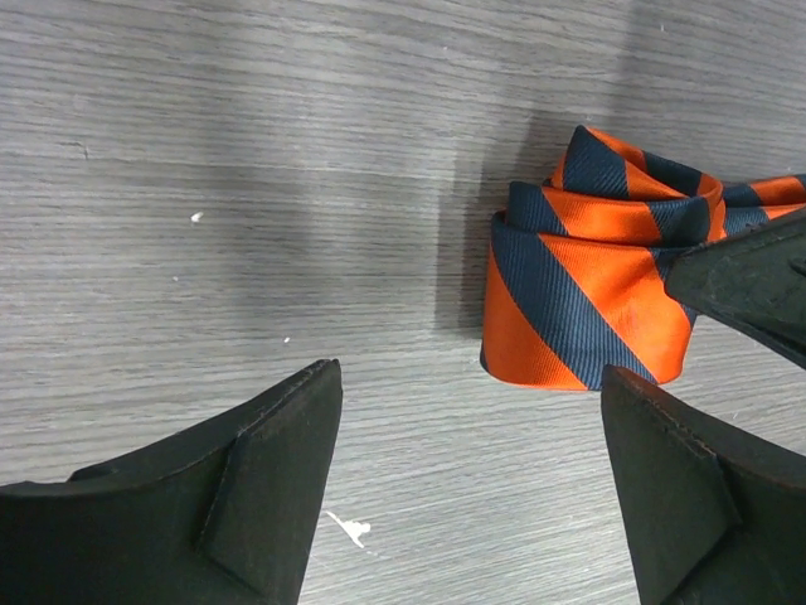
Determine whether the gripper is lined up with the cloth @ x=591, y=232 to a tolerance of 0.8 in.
no

